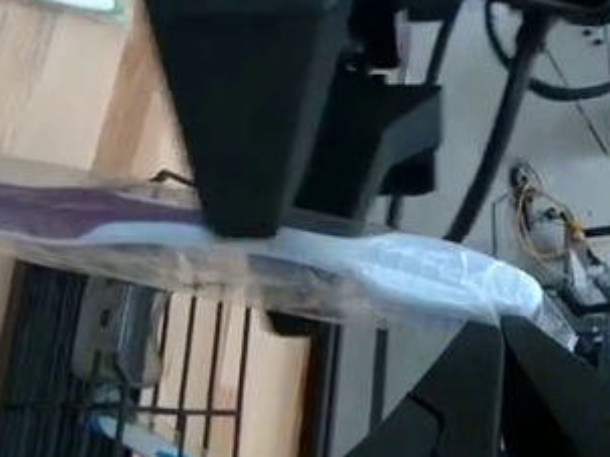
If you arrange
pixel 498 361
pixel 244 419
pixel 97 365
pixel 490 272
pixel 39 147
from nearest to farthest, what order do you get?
1. pixel 498 361
2. pixel 490 272
3. pixel 97 365
4. pixel 39 147
5. pixel 244 419

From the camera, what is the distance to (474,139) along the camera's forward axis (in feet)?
10.188

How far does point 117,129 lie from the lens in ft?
1.472

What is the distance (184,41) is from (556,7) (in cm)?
11.4

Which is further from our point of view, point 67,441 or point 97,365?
point 67,441

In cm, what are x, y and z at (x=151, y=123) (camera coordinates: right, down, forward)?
(-9.9, -7.1, 47.1)

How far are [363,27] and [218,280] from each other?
86mm

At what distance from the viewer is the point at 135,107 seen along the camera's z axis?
1.517 ft

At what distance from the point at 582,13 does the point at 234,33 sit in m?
0.112

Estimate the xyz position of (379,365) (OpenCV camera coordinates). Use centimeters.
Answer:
(25.8, 46.4, 221.7)

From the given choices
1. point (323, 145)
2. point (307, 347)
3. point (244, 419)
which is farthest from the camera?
point (307, 347)

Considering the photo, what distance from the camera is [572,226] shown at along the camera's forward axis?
3708 mm

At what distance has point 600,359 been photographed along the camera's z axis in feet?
9.224

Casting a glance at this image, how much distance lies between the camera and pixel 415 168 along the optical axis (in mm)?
217

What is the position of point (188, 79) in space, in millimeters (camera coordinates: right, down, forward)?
(-17, -22, 103)

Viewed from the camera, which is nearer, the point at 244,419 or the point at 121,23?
the point at 121,23

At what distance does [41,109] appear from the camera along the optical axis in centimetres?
41.1

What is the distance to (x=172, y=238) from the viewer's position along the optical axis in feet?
0.374

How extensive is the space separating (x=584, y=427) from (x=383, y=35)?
0.442ft

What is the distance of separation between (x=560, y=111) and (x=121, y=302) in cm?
432.0

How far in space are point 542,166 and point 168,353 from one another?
3.657 m

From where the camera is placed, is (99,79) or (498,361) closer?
(498,361)

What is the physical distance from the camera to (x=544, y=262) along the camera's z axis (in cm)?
361.8
